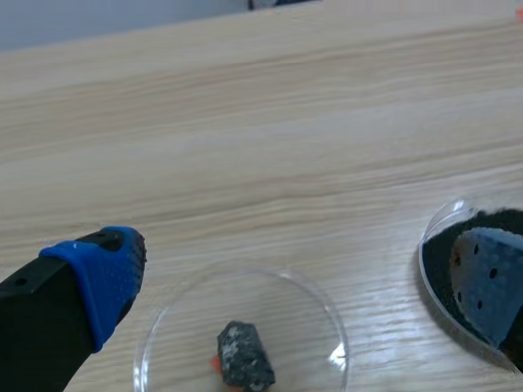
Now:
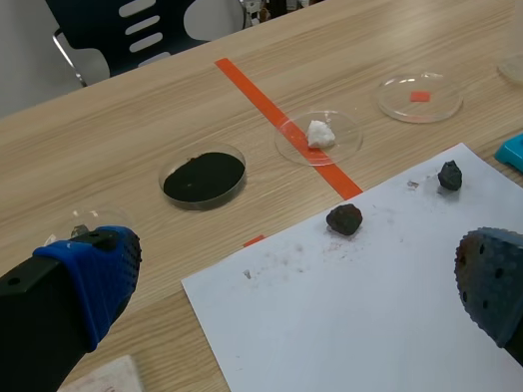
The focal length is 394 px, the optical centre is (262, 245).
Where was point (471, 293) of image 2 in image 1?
on the gripper
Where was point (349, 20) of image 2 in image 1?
out of view
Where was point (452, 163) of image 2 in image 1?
out of view
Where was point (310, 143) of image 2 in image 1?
out of view
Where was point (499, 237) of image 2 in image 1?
on the gripper
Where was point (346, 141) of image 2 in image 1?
out of view
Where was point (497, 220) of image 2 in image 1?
out of view
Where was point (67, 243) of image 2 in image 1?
on the gripper
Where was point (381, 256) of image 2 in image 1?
out of view
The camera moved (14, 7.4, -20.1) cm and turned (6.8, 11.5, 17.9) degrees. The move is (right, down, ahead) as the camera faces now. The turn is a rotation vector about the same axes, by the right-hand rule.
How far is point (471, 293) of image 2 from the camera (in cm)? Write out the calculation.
In image 1: it moves with the camera, so can't triangulate
Depth by eye ≈ 10.1 cm
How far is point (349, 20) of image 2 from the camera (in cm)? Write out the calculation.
In image 1: out of view, so can't triangulate
Depth by eye ≈ 57.7 cm
